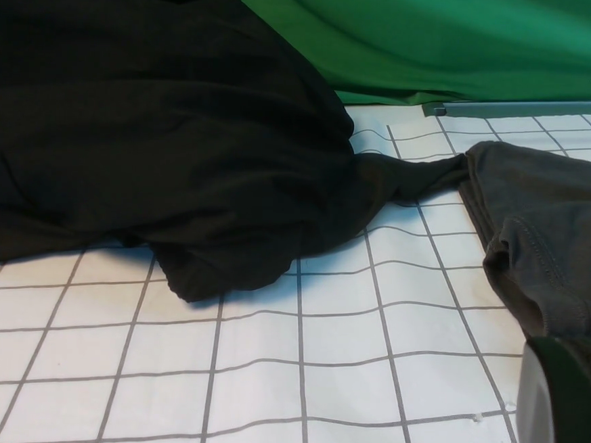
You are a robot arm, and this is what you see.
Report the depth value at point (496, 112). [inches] 23.5 inches
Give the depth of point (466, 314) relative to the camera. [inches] 13.8 inches
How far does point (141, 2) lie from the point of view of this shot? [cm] 45.2 centimeters
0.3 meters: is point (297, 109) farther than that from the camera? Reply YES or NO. YES
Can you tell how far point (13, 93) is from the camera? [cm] 39.8 centimeters
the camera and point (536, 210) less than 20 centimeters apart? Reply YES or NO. NO
